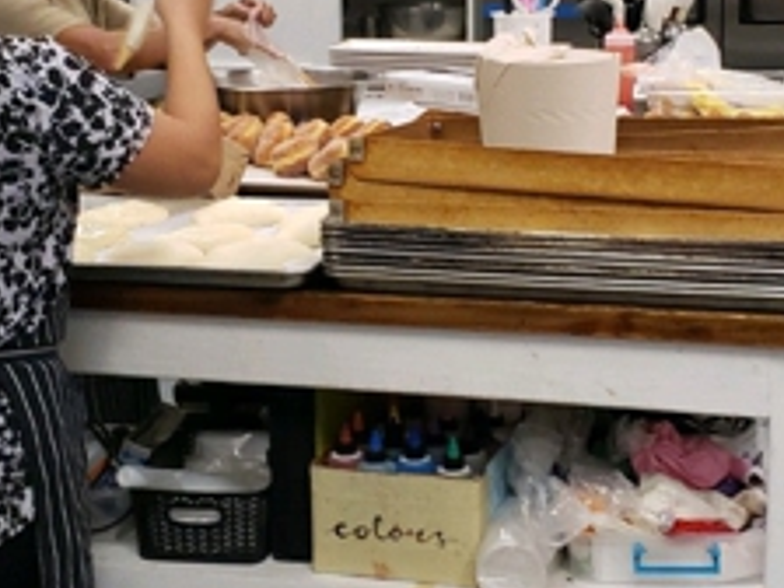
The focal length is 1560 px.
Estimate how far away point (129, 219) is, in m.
2.281
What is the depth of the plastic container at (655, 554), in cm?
199.0
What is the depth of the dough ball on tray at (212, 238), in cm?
210.7
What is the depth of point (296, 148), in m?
2.674
